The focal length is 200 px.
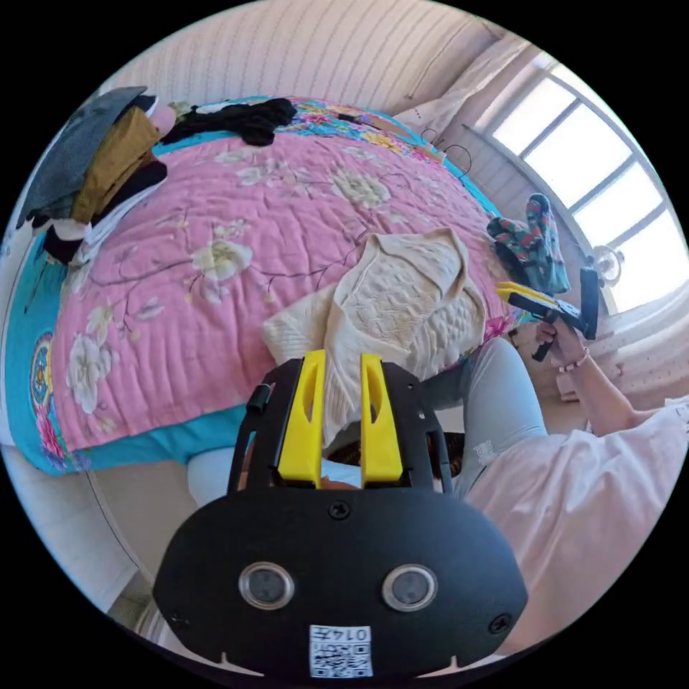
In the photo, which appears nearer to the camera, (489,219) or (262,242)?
(262,242)

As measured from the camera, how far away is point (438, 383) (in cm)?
70.8

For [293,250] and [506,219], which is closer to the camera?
[293,250]

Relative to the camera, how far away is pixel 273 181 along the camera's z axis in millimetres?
409

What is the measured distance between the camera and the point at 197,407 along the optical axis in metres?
0.26

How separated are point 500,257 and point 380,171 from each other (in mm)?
612

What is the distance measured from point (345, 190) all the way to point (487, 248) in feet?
2.00

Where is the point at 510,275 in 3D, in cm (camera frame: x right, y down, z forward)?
(69.8, -32.8, 66.0)

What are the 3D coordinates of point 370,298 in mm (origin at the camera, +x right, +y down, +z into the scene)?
(45, -102, 377)

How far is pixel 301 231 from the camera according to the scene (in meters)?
0.38

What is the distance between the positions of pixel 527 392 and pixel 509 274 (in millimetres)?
542

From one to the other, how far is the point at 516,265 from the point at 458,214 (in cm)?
32.5

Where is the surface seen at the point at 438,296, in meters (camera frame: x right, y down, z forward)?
(0.217, -0.131, 0.441)

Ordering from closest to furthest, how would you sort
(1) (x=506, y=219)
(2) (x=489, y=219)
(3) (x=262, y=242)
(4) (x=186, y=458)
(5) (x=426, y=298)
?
(4) (x=186, y=458) < (3) (x=262, y=242) < (5) (x=426, y=298) < (1) (x=506, y=219) < (2) (x=489, y=219)

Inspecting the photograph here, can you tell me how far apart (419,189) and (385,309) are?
64.9cm

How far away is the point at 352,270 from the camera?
1.260 ft

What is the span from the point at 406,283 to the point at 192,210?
531 millimetres

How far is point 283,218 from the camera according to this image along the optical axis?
378mm

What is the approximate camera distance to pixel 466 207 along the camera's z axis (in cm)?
73.9

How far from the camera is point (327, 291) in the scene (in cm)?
35.4

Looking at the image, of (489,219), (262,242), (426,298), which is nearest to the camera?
(262,242)

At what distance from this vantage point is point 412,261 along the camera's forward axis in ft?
1.47

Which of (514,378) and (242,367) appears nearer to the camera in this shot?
(242,367)
